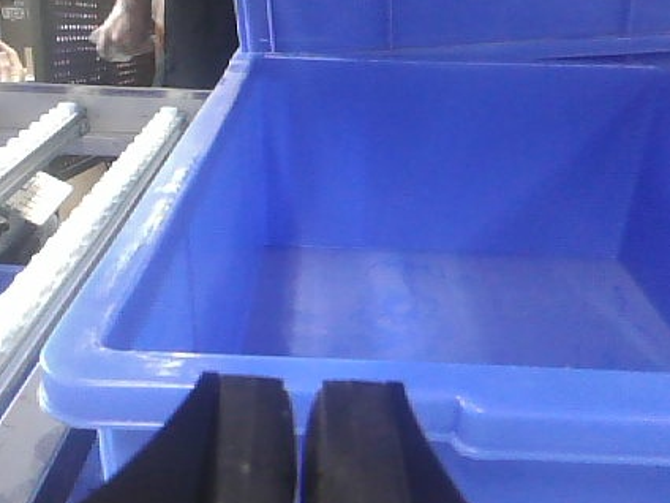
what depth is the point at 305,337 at 0.553 m or so.
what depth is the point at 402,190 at 0.669 m or so.
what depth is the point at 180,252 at 0.332 m or so.
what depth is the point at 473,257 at 0.682 m or so.
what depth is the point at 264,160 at 0.655 m or so.
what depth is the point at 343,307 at 0.594 m or so.
